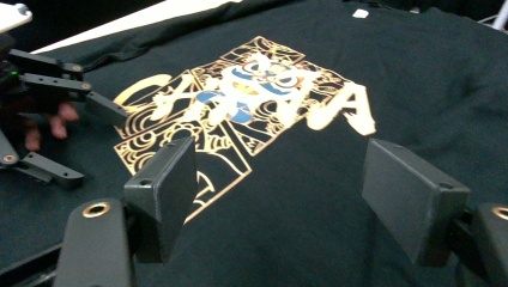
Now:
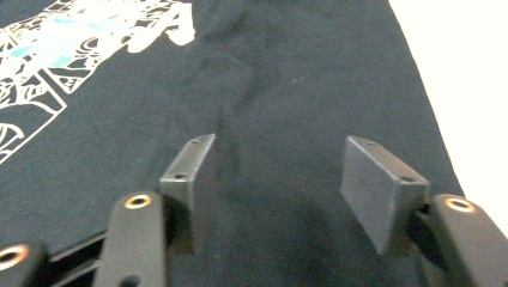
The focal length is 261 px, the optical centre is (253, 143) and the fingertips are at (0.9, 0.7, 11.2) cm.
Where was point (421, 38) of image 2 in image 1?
out of view
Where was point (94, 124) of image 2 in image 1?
[281, 201]
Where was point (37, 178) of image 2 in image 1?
[231, 244]
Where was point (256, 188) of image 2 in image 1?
out of view
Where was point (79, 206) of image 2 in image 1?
out of view
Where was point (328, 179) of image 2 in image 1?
out of view
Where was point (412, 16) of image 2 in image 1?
out of view
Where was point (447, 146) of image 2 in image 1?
out of view
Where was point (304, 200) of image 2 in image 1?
out of view
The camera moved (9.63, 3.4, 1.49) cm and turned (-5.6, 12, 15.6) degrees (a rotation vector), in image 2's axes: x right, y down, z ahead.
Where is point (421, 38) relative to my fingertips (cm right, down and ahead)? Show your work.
Match in image 1: out of view, so can't triangulate
Depth ≈ 18.2 cm
Right of the camera = (x − centre x) × depth ÷ focal length = (421 − 253) × 18.2 ÷ 261 = 11.7 cm
Down from the camera = (y − centre y) × depth ÷ focal length = (38 − 143) × 18.2 ÷ 261 = -7.3 cm
Offset = (right, down, depth) − fingertips = (11.7, -7.3, 18.2) − (0.9, 0.7, 11.2) = (10.8, -8.0, 7.0) cm
Would closing now pinch that exact spot? no
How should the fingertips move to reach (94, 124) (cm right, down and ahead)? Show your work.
Match in image 1: (281, 201)
Lens distortion: small
With the camera's turn undone = (281, 201) rotated by (5.6, -12, -15.6) degrees = (238, 173)
Parallax in x = 238 − 94 = 144 px
Pixels from centre = 238 − 253 = -15 px
Depth = (focal length × move right − pixels from centre × move ahead) ÷ parallax = (261 × 9.63 − (-15) × 1.49) ÷ 144 = (2513.43 − (-22.35)) ÷ 144 = 2535.78 ÷ 144 = 17.6 cm
Right of the camera = (x − centre x) × depth ÷ focal length = (94 − 253) × 17.6 ÷ 261 = -10.7 cm
Down from the camera = (y − centre y) × depth ÷ focal length = (124 − 143) × 17.6 ÷ 261 = -1.3 cm
Offset = (right, down, depth) − fingertips = (-10.7, -1.3, 17.6) − (0.9, 0.7, 11.2) = (-11.6, -2.0, 6.4) cm
Would closing now pinch that exact spot? no
